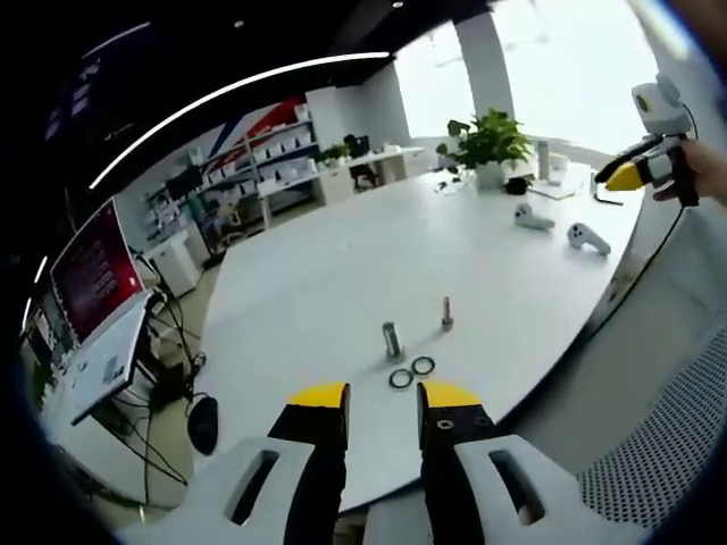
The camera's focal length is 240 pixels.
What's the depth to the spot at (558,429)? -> 184 mm
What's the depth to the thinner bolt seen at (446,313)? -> 357 mm
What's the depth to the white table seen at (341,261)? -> 641 mm
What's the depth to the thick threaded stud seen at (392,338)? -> 322 mm
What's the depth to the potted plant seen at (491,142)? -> 770 mm
